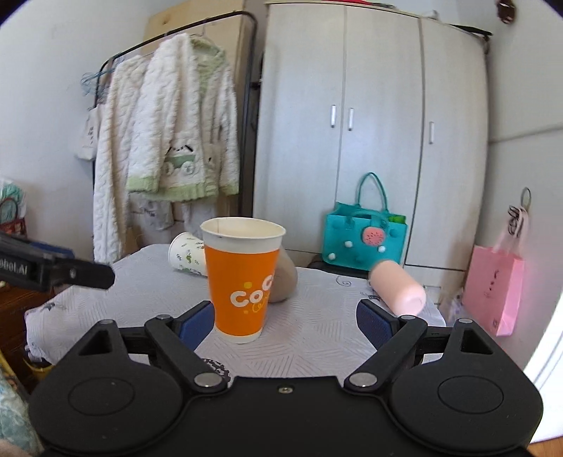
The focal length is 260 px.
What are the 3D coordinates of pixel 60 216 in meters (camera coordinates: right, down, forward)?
(-1.249, -0.159, 1.054)

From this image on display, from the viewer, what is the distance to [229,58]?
3.427ft

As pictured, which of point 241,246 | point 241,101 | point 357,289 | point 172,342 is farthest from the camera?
point 241,101

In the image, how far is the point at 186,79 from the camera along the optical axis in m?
0.731

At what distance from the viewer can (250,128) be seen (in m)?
1.302

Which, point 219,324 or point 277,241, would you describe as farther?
point 219,324

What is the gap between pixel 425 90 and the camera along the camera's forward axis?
2.856ft

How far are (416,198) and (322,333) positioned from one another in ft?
3.022

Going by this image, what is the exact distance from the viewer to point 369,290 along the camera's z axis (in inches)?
17.97

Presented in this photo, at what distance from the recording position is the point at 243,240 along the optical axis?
0.244m

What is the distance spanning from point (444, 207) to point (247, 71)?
46.52 inches

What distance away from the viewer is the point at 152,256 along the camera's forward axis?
1.655 feet

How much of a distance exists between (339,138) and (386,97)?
0.949 ft

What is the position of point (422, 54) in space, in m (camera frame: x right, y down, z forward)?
(0.611, -0.847, 0.817)

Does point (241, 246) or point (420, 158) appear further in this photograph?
point (420, 158)

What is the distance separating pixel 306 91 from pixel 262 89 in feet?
0.629

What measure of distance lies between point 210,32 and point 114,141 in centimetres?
74.6

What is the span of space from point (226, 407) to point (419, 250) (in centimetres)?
120.4

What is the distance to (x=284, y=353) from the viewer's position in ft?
0.932

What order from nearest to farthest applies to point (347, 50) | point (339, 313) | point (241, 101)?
point (339, 313), point (347, 50), point (241, 101)

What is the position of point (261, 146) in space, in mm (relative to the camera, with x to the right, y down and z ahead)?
(-101, -422, 1074)

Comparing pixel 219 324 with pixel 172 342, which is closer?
pixel 172 342

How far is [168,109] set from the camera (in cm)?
70.5
